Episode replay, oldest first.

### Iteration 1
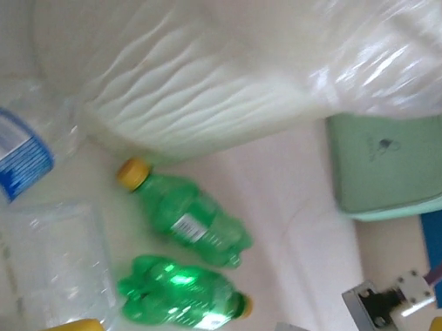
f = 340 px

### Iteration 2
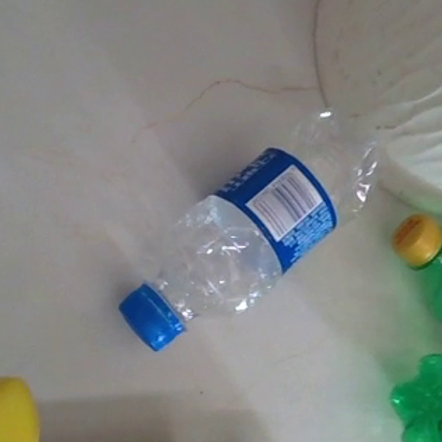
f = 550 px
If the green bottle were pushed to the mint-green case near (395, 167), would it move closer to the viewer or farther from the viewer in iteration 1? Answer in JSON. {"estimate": "farther"}
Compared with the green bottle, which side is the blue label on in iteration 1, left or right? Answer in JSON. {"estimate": "left"}
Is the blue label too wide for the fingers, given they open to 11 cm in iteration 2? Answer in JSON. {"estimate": false}
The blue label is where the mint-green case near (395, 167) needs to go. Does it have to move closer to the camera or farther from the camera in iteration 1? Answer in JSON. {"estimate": "closer"}
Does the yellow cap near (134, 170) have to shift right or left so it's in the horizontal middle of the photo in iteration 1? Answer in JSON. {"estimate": "right"}
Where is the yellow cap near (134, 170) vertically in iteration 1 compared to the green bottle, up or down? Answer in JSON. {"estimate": "up"}
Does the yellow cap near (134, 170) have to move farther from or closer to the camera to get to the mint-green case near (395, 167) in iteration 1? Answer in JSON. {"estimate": "farther"}
